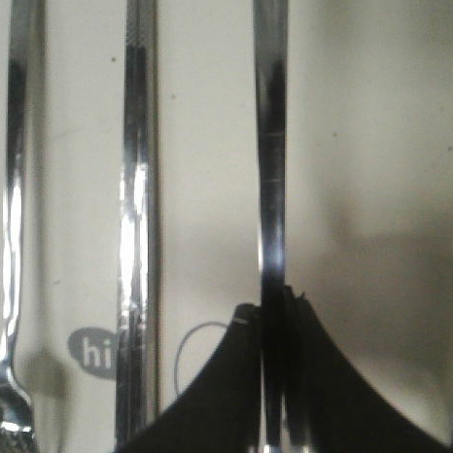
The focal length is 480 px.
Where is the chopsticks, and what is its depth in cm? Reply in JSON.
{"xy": [138, 201], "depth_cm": 16.1}
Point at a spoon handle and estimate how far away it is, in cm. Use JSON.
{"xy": [271, 161], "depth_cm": 11.5}
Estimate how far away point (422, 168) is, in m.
0.14
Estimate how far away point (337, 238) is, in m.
0.15
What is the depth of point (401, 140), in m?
0.14
